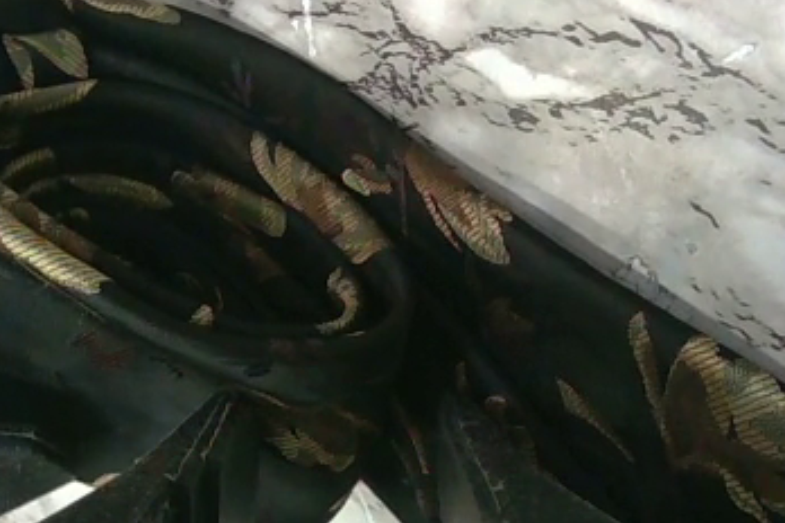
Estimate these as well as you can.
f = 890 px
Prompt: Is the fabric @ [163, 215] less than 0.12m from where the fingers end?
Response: yes

